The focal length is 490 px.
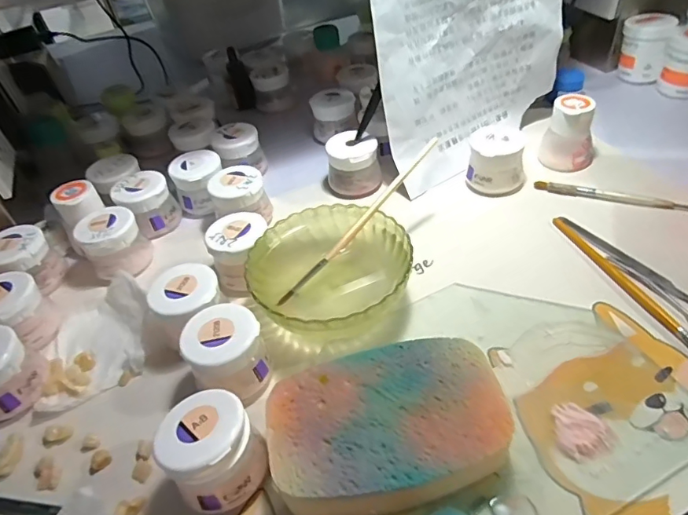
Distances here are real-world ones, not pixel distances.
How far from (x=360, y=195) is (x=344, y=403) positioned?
9.99 inches

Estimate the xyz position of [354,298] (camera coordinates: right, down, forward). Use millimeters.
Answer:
(8, 32, 380)

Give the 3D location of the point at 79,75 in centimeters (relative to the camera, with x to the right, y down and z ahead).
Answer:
(-39.6, -27.4, 74.8)

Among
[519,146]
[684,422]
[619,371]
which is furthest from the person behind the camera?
[519,146]

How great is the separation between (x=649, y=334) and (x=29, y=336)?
466mm

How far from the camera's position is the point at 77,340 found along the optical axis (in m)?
0.397

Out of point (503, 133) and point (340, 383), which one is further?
point (503, 133)

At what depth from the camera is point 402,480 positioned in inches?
9.85

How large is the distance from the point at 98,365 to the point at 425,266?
10.57 inches

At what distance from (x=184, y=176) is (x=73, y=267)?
135 millimetres

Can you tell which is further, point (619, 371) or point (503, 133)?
point (503, 133)

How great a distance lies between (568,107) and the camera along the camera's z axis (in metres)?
0.457

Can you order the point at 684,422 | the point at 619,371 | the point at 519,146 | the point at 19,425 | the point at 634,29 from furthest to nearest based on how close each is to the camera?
the point at 634,29 > the point at 519,146 > the point at 19,425 > the point at 619,371 > the point at 684,422

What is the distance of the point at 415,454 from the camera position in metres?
0.259

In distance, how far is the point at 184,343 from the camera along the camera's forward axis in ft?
1.038

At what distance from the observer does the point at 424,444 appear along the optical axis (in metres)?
0.263

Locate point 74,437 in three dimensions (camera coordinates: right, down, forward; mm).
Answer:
(-183, 123, 338)

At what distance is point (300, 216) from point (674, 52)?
1.577 feet

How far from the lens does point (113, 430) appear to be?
33.7 centimetres

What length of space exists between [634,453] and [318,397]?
188 mm

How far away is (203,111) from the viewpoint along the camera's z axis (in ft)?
1.946

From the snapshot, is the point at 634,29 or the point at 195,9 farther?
the point at 195,9

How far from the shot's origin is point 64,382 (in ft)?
1.205
